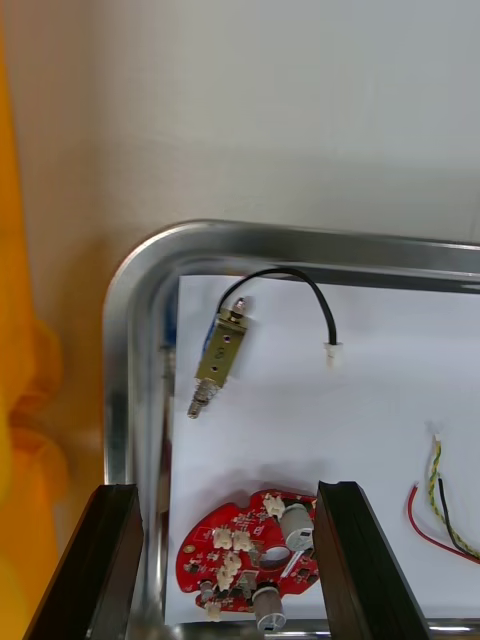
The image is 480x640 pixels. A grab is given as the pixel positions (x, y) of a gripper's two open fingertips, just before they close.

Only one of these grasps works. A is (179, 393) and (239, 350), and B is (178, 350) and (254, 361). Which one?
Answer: B

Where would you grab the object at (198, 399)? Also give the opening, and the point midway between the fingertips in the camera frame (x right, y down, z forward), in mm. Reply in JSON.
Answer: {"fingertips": [[176, 345], [251, 369]], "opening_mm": 36, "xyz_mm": [-7, 21, 179]}

